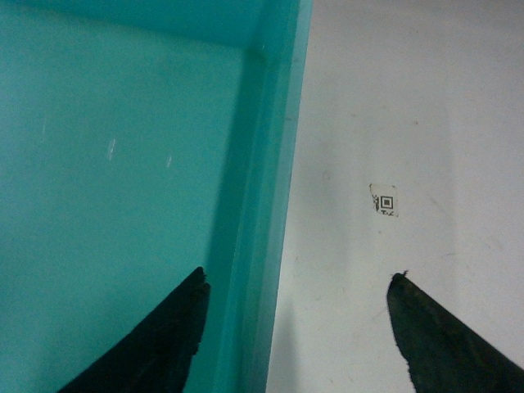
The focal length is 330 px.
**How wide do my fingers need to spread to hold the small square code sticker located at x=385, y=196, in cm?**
approx. 1.5 cm

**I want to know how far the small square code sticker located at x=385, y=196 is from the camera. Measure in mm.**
approx. 194 mm

